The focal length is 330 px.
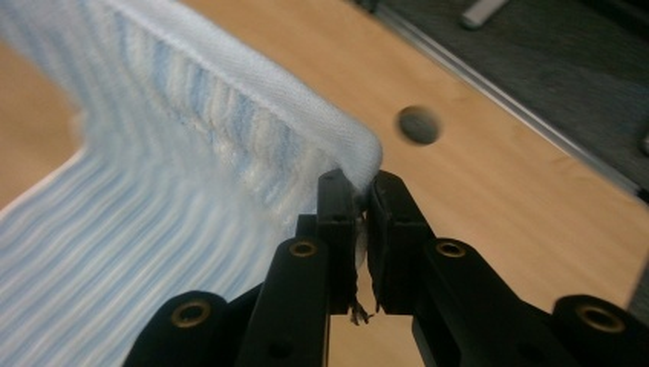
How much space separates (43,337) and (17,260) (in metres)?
0.070

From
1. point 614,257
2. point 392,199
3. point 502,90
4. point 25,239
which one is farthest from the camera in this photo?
point 502,90

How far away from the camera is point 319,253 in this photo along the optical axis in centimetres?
7.1

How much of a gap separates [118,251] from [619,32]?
5.955ft

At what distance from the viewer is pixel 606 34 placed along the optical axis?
130.5 cm

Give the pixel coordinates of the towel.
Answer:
(253, 107)

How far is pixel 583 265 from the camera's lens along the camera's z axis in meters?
0.315

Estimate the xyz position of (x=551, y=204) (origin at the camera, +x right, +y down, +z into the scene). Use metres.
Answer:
(0.231, 0.021, 0.335)

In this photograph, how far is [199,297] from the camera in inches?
2.41

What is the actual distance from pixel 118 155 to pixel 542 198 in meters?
0.418

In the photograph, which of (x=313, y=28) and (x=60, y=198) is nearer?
(x=60, y=198)

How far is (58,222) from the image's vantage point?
29.2cm

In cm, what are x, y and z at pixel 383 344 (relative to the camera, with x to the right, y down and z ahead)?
(5.0, 13.5, 27.6)

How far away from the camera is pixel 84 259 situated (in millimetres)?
283

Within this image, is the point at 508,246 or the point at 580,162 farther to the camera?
the point at 580,162

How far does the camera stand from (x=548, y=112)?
1163 mm

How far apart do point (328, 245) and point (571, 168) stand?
37.9cm

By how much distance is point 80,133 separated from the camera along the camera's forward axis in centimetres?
32.2
